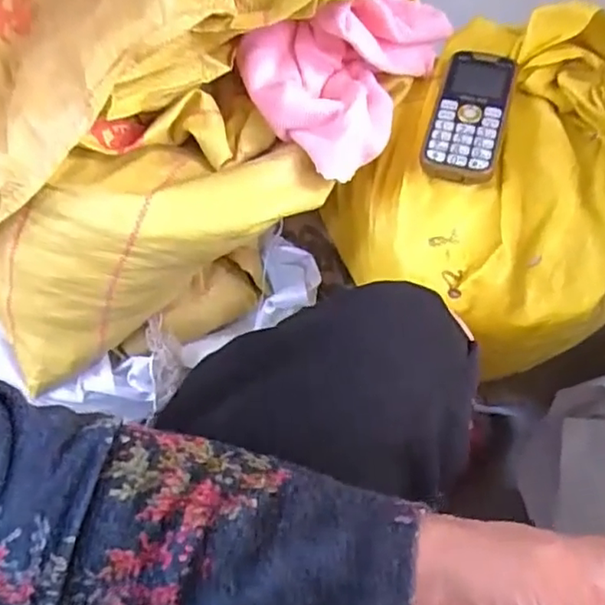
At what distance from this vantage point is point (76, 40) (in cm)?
40.8

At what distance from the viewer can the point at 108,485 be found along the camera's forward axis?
0.304 meters

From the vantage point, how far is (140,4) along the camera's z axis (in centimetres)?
38.4

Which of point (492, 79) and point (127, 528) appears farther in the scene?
point (492, 79)

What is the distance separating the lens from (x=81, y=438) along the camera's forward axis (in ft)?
1.030

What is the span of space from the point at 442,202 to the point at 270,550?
0.962ft

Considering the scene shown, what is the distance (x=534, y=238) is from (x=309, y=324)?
0.659ft

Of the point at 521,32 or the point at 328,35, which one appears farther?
the point at 521,32

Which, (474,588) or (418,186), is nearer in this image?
(474,588)

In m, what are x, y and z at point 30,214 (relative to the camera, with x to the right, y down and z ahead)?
(-0.192, -0.063, 0.444)

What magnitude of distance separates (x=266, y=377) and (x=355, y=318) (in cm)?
6.8

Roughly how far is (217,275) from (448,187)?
9.00 inches

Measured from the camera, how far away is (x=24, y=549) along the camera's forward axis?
11.44 inches

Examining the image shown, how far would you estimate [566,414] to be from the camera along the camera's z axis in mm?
565

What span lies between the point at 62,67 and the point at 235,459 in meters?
0.282

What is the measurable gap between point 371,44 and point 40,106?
0.816 feet

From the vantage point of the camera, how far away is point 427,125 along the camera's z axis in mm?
499

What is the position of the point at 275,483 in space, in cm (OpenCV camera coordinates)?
(-1.2, 8.6, 29.9)

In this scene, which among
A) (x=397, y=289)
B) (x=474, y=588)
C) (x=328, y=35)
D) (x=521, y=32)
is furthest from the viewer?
(x=521, y=32)

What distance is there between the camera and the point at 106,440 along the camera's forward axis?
319 millimetres

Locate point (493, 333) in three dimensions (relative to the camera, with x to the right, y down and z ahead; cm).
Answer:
(14.6, 2.3, 45.2)

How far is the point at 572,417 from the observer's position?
1.856 ft

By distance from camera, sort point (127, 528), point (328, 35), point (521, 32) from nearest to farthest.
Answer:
point (127, 528) → point (328, 35) → point (521, 32)
